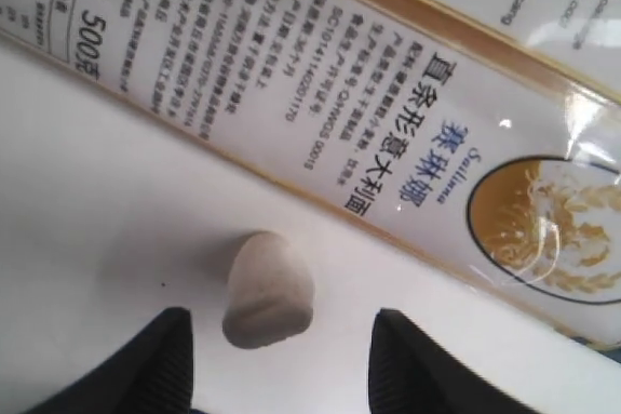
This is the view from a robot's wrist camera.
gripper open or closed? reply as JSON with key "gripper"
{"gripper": "open"}
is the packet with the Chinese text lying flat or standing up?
lying flat
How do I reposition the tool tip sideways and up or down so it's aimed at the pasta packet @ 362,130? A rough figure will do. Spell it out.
two centimetres right; five centimetres up
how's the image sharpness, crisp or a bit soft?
a bit soft
